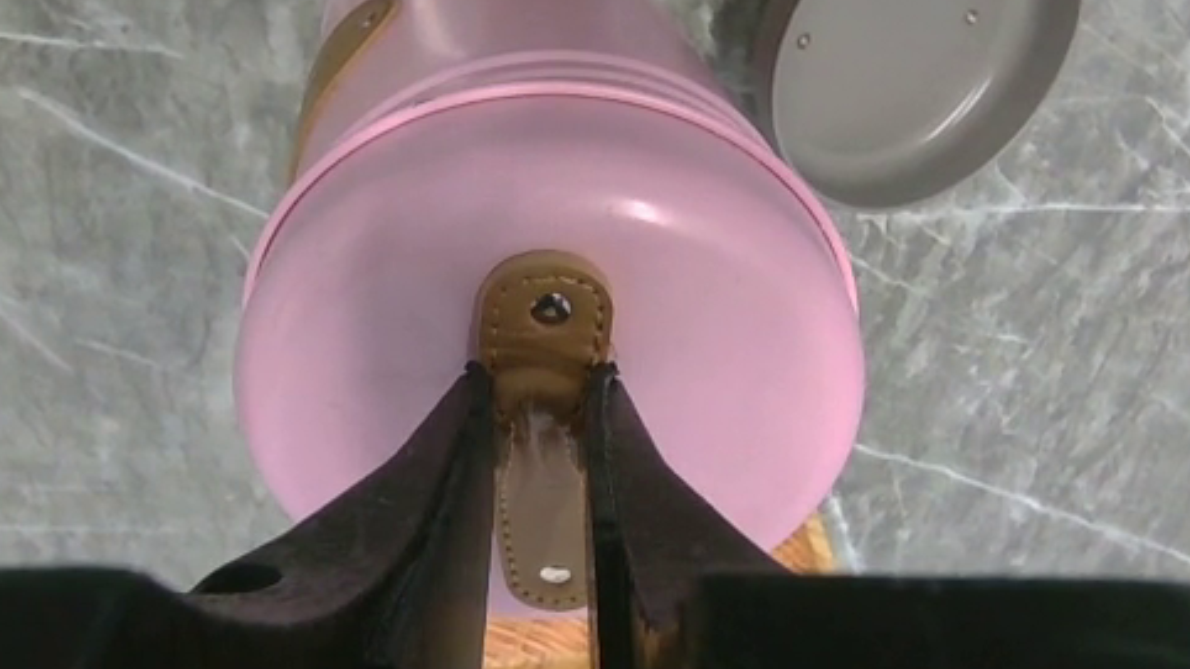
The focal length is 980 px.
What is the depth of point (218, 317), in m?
0.34
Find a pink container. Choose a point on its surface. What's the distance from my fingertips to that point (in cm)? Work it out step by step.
Where the fingertips would meet: pixel (538, 391), depth ≈ 14.9 cm
Pink container: pixel (532, 109), depth ≈ 14.2 cm
Ahead = object depth - fingertip depth = 14.2 - 14.9 = -0.7 cm
Right of the fingertips ≈ -0.1 cm
Down from the fingertips ≈ -4.2 cm
Total distance = sqrt(ahead^2 + right^2 + down^2) = sqrt((-0.7)^2 + (-0.1)^2 + (-4.2)^2) = 4.3 cm
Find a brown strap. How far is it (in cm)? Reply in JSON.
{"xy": [546, 299], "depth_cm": 14.2}
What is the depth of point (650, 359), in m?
0.15
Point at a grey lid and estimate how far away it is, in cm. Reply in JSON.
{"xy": [919, 23], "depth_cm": 31.8}
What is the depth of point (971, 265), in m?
0.39
